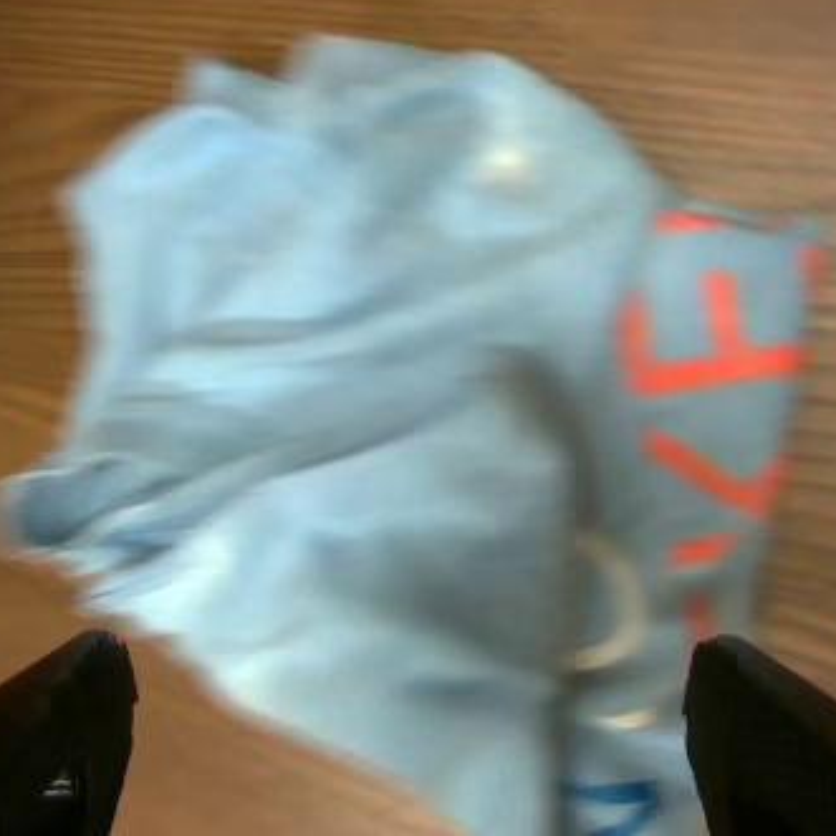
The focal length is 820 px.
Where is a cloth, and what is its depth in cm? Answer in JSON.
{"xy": [400, 276], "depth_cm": 24.7}
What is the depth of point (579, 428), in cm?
23.0
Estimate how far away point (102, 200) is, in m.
0.292
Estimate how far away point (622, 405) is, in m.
0.228
